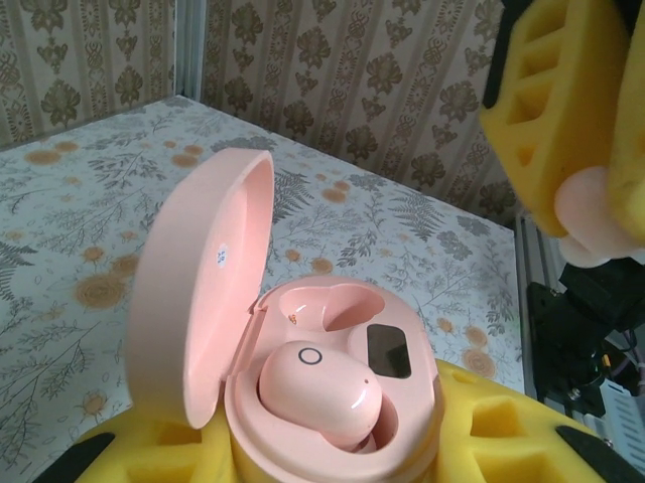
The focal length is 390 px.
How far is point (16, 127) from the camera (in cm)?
55.6
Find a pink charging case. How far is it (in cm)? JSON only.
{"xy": [229, 339], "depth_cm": 7.9}
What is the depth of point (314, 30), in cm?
70.6
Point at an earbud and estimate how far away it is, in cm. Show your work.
Position in the image: (316, 387)
Endpoints: (265, 361), (377, 418)
Size in the image = sqrt((377 - 265)^2 + (418 - 361)^2) = 126 px
True size ≈ 2.1 cm
Distance from the camera = focal length * true size / size in the image = 390 * 2.1 / 126 = 6.5 cm
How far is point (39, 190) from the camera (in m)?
0.470
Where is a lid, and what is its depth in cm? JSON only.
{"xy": [188, 242], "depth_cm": 4.9}
